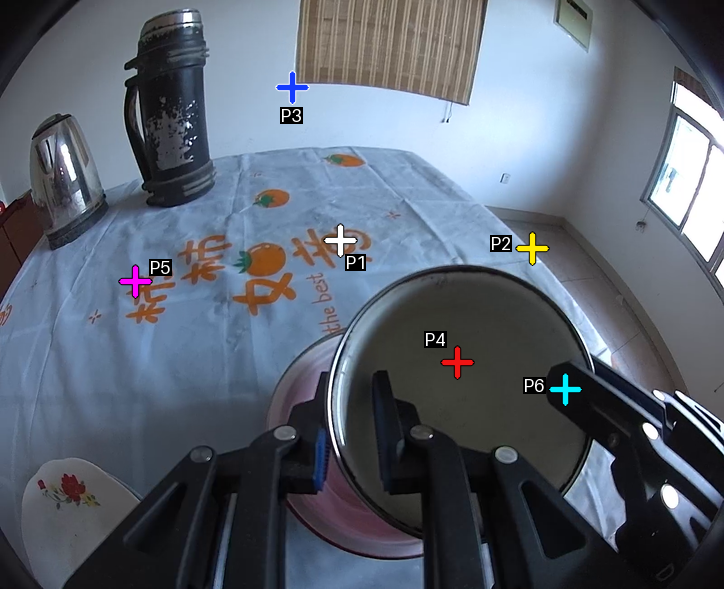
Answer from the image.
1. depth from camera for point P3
1.172 m
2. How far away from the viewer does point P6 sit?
0.076 m
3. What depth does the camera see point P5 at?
0.240 m
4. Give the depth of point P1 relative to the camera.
0.314 m
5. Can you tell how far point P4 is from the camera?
0.121 m
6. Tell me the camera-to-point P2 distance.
2.043 m
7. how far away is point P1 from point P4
0.229 m
